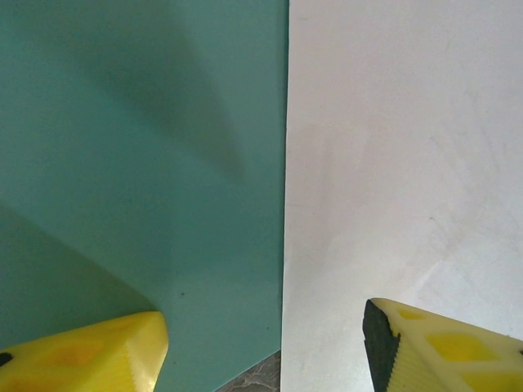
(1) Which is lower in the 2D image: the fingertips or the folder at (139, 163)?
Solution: the fingertips
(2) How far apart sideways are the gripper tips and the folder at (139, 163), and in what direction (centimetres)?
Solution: 3.0 cm to the left
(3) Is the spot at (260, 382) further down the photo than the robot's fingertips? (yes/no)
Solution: yes
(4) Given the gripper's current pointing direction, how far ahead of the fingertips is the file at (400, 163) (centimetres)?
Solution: 3.0 cm
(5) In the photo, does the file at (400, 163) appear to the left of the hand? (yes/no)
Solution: no
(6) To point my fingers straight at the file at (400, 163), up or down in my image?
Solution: up
